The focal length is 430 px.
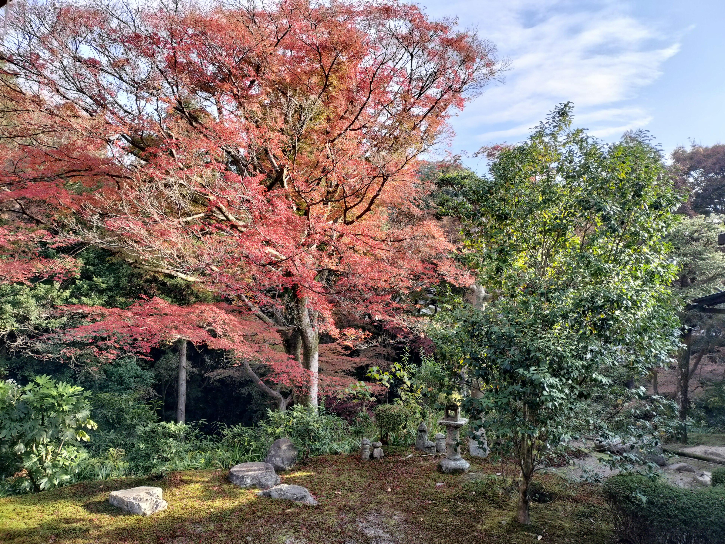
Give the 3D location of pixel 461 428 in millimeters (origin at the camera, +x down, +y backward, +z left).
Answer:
(2284, -6328, -1442)

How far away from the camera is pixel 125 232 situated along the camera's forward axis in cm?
656

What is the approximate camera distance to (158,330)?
23.8 feet

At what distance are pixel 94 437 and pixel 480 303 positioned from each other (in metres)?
8.56

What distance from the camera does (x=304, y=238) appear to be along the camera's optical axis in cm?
747

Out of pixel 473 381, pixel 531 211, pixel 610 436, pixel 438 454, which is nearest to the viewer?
pixel 610 436

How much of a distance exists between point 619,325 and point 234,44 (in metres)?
7.00

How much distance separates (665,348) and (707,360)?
11821 millimetres

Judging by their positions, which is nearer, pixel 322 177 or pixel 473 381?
pixel 473 381

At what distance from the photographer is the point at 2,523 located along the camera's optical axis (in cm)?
392

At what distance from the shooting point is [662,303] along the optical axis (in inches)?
160

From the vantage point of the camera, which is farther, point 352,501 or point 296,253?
point 296,253

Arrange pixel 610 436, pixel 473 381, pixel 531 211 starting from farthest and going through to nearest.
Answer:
pixel 473 381
pixel 531 211
pixel 610 436

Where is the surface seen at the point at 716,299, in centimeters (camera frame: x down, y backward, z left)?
(48, -753, -613)

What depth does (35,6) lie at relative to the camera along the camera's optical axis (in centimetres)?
667

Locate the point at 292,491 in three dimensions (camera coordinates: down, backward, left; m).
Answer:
(2.46, -4.87, 0.79)

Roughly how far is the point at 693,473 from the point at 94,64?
11.9m

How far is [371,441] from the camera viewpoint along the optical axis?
712 cm

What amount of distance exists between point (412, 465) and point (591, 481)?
8.96 ft

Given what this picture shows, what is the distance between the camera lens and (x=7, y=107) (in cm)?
761

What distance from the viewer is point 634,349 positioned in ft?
13.2

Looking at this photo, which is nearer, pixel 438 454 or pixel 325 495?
pixel 325 495

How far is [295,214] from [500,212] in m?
3.94
